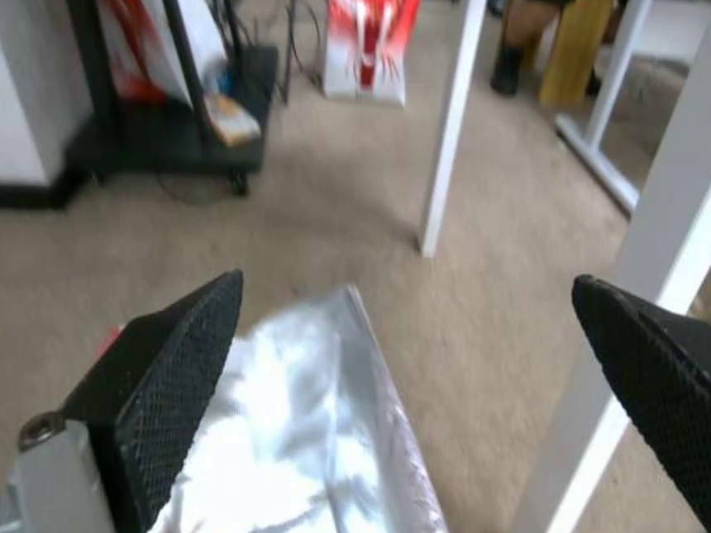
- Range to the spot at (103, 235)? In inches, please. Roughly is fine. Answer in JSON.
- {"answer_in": 33}
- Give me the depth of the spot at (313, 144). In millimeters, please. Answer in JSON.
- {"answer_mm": 1159}
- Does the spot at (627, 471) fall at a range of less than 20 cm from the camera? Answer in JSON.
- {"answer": false}
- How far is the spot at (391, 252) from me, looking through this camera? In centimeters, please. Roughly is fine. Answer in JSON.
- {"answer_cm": 88}
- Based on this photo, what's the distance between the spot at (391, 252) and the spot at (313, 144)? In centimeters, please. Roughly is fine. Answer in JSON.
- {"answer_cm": 42}
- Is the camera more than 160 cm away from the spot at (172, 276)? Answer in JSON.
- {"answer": false}
